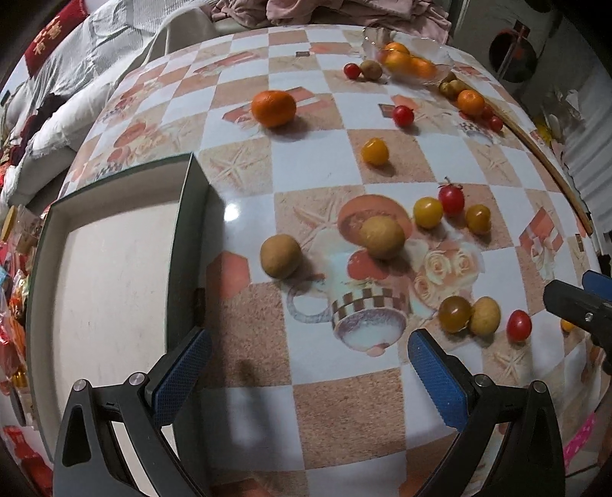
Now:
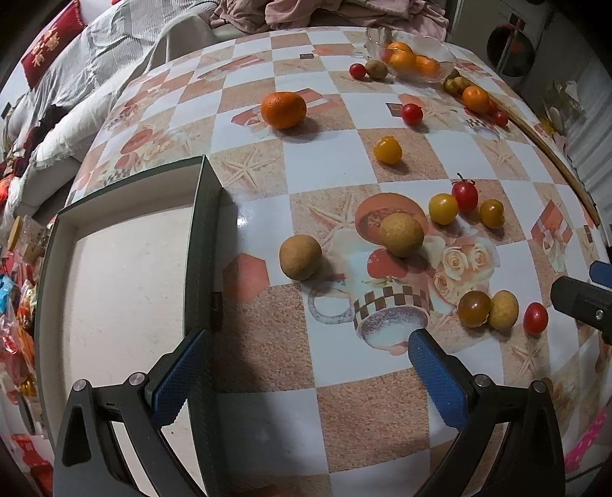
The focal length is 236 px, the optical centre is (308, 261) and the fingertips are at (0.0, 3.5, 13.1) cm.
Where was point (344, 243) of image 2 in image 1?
[326, 243]
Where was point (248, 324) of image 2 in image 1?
[229, 320]
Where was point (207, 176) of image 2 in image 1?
[194, 174]
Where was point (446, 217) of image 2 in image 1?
[431, 221]
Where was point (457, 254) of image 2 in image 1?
[440, 259]
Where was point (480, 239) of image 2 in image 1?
[466, 244]
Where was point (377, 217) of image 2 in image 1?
[360, 218]
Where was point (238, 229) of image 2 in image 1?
[223, 226]
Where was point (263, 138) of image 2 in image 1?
[252, 136]
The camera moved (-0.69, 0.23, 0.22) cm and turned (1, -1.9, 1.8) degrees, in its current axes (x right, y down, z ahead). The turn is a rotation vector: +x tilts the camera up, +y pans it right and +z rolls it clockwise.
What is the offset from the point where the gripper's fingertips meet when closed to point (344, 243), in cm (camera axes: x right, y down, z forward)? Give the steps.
In image 1: (326, 243)
Lens distortion: small
Corrected for the turn = (326, 243) rotated by (-1, 1.9, -1.8) degrees = (333, 246)
Disparity in x = 333 - 344 = -11 px
Pixels from centre = 333 - 308 = 25 px
Depth = (focal length * move right - pixels from centre * move ahead) / disparity = (236 * (-0.69) - 25 * 0.22) / (-11) = (-162.84 - 5.5) / (-11) = -168.34 / (-11) = 15.3 cm
Right of the camera = (x - centre x) * depth / focal length = (344 - 308) * 15.3 / 236 = 2.3 cm
Down from the camera = (y - centre y) * depth / focal length = (243 - 261) * 15.3 / 236 = -1.2 cm
From the fingertips = (right, down, depth) - fingertips = (2.3, -1.2, 15.3) - (0.0, 3.5, 13.1) = (2.3, -4.7, 2.2) cm
Between the fingers? no
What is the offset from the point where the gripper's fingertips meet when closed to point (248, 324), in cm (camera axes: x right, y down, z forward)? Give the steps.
In image 1: (229, 320)
Lens distortion: small
Corrected for the turn = (229, 320) rotated by (-1, 1.9, -1.8) degrees = (239, 326)
Disparity in x = 239 - 248 = -9 px, too small to triangulate
Depth ≈ 13.6 cm
Right of the camera ≈ -3.6 cm
Down from the camera ≈ 3.8 cm
From the fingertips = (right, down, depth) - fingertips = (-3.6, 3.8, 13.6) - (0.0, 3.5, 13.1) = (-3.6, 0.3, 0.5) cm
Between the fingers? maybe
